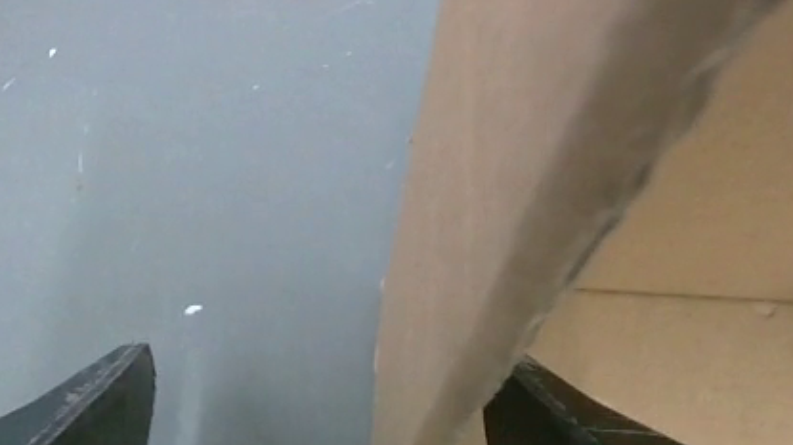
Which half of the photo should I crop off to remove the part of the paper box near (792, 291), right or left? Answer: Right
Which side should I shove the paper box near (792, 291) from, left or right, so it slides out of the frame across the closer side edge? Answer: Left
